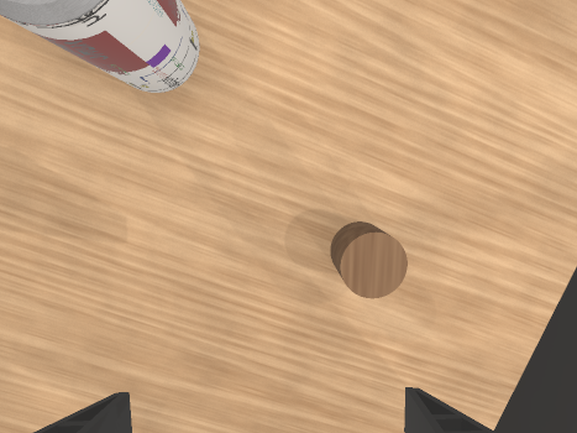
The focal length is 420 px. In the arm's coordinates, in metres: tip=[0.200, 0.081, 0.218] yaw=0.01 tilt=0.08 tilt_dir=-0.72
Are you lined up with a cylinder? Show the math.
Cylinder: at (368, 260)
Where the gripper would land: (271, 272)
Error right in the picture ~ 0.055 m
Error up in the picture ~ 0.016 m
Picture right, in the arm's axes = (cos(yaw), sin(yaw)) = (cos(0.01), sin(0.01)) = (1.000, 0.010)
Picture up, in the arm's axes = (-sin(yaw), cos(yaw)) = (-0.010, 1.000)
Move = error right * picture right + error up * picture up = 0.055 * (1.000, 0.010) + 0.016 * (-0.010, 1.000) = (0.055, 0.017) m
New position = tip + move = (0.200, 0.081) + (0.055, 0.017) = (0.255, 0.098) m
Distance to move = sqrt(0.055**2 + 0.017**2) = 0.058 m
Lined up (within 0.02 m)? 0.058 >= 0.02, so no
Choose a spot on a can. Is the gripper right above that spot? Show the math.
Can: at (93, 11)
Where the gripper would land: (271, 272)
Error right in the picture ~ -0.050 m
Error up in the picture ~ 0.116 m
Picture right, in the arm's axes = (cos(yaw), sin(yaw)) = (cos(0.01), sin(0.01)) = (1.000, 0.010)
Picture up, in the arm's axes = (-sin(yaw), cos(yaw)) = (-0.010, 1.000)
Move = error right * picture right + error up * picture up = -0.050 * (1.000, 0.010) + 0.116 * (-0.010, 1.000) = (-0.051, 0.116) m
New position = tip + move = (0.200, 0.081) + (-0.051, 0.116) = (0.149, 0.197) m
Distance to move = sqrt((-0.051)**2 + 0.116**2) = 0.127 m
Lined up (within 0.02 m)? 0.127 >= 0.02, so no
